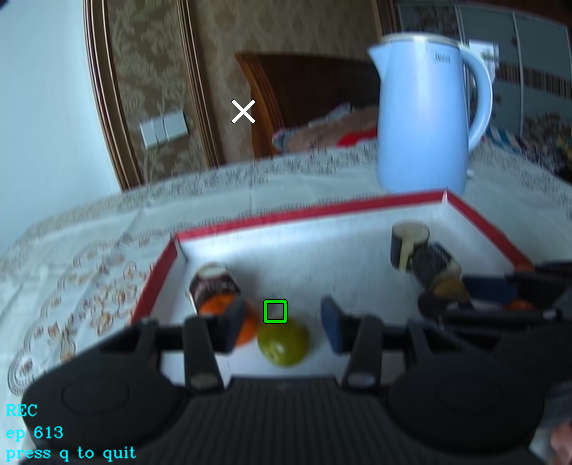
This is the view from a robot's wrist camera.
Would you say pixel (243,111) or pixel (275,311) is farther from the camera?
Pixel (243,111).
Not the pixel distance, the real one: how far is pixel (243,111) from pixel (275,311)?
113.1 centimetres.
